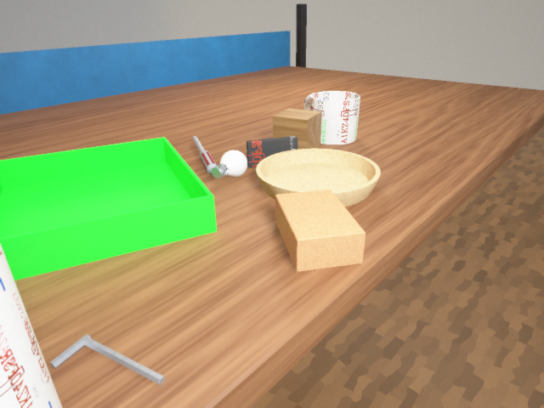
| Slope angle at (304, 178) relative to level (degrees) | 0 |
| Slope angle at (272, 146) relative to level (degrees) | 90 |
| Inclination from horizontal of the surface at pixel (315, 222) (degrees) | 0 |
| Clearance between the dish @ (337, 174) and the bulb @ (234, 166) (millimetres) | 16 |
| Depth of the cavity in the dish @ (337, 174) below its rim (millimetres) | 15 |
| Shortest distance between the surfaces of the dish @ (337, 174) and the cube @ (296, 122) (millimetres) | 24 |
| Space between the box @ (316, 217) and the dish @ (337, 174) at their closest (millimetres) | 8 |
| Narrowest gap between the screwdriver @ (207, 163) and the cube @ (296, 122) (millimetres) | 85 |
